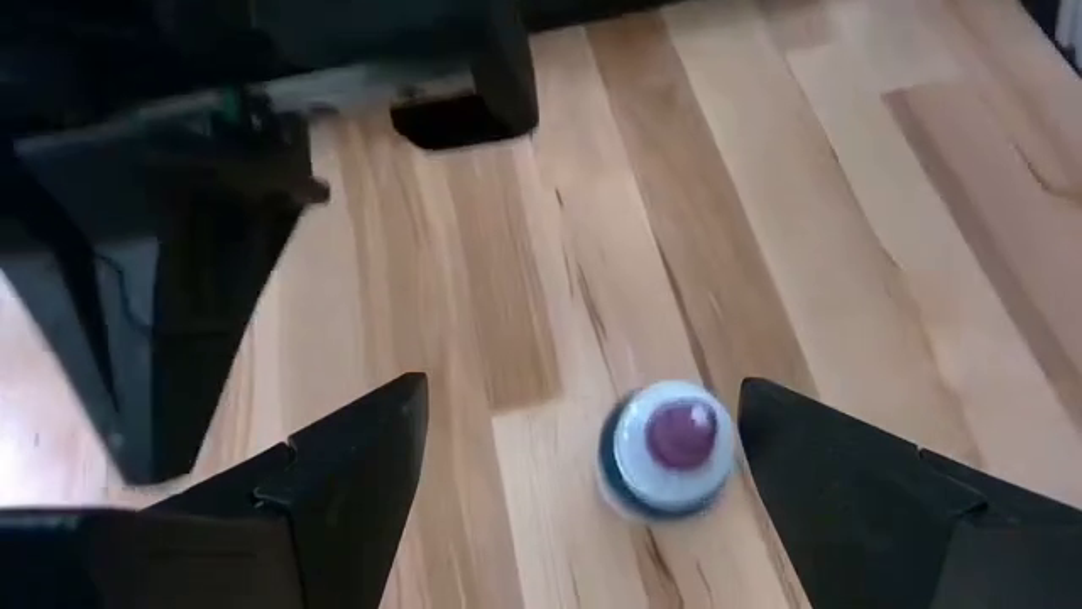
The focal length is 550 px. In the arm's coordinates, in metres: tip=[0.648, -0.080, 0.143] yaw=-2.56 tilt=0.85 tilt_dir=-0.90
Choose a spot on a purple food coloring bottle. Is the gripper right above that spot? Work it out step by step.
Purple food coloring bottle: pixel (672, 449)
Where the gripper would land: (599, 450)
Error right in the picture ≈ 0.016 m
Error up in the picture ≈ -0.005 m
Picture right, in the arm's axes = (cos(yaw), sin(yaw)) = (cos(-2.56), sin(-2.56)) = (-0.836, -0.549)
Picture up, in the arm's axes = (-sin(yaw), cos(yaw)) = (0.549, -0.836)
Move = error right × picture right + error up × picture up = 0.016 × (-0.836, -0.549) + (-0.005) × (0.549, -0.836) = (-0.016, -0.005) m
New position = tip + move = (0.648, -0.080) + (-0.016, -0.005) = (0.632, -0.085) m
Distance to move = √((-0.016)² + (-0.005)²) = 0.017 m
Lined up (within 0.02 m)? 0.017 < 0.02, so yes
